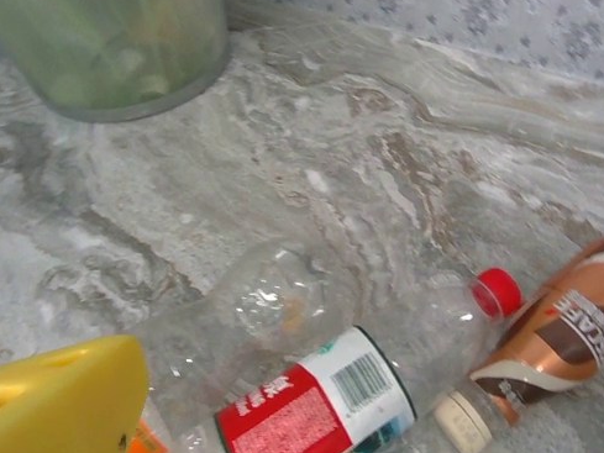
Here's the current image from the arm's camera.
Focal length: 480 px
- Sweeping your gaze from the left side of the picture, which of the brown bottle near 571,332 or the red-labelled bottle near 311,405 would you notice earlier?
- the red-labelled bottle
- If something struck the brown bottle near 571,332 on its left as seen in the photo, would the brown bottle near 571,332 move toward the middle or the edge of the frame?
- the edge
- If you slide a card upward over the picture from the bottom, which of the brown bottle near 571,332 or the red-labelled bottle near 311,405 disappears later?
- the brown bottle
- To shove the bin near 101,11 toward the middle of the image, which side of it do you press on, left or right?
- left
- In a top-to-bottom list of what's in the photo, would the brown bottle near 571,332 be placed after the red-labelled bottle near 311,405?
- no
